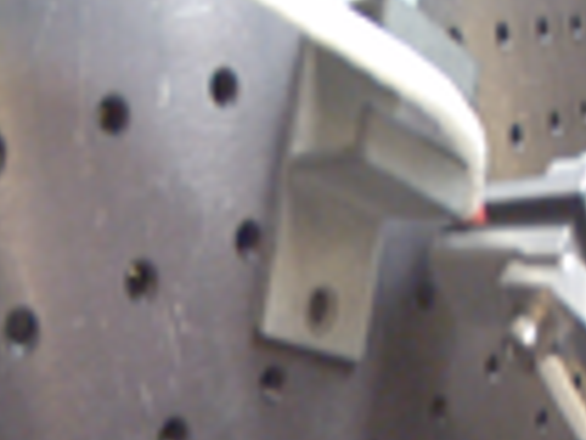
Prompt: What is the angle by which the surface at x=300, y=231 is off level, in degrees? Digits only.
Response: 2

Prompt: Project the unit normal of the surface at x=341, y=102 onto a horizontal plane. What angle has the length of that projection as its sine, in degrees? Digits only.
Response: 57

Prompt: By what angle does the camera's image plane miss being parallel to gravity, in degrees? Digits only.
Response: 56

